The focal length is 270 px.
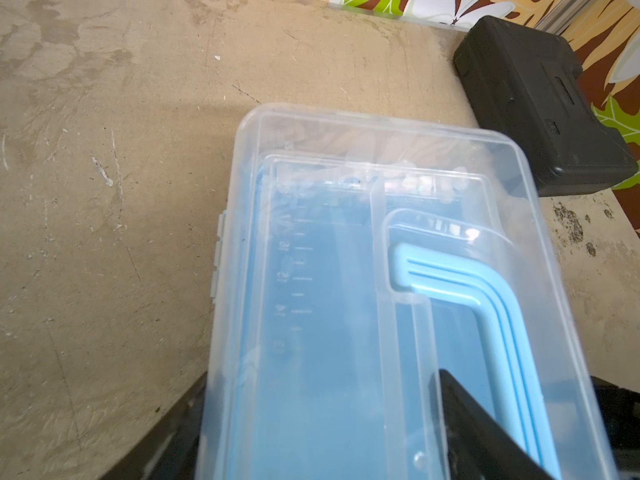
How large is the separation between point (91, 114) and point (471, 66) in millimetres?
444

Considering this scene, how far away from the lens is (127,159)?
0.216m

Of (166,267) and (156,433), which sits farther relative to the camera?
(166,267)

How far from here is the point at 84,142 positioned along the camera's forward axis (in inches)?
8.30

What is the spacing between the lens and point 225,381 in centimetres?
10.1

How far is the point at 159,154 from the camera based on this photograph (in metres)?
0.225

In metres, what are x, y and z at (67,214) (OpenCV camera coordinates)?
(-0.176, -0.017, 0.193)

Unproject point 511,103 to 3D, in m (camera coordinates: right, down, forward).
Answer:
(0.238, -0.159, 0.322)

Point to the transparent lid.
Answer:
[321, 249]

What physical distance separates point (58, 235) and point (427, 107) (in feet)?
1.287

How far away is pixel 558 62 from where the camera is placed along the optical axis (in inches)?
14.40

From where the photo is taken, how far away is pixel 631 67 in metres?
0.443

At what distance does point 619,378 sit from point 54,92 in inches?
24.45

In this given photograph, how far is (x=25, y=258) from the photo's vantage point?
17.9cm

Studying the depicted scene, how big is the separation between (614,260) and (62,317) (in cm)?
61.9

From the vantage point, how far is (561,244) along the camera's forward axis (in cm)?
34.6

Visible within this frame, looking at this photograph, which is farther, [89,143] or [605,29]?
[605,29]

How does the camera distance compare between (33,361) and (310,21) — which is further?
(310,21)
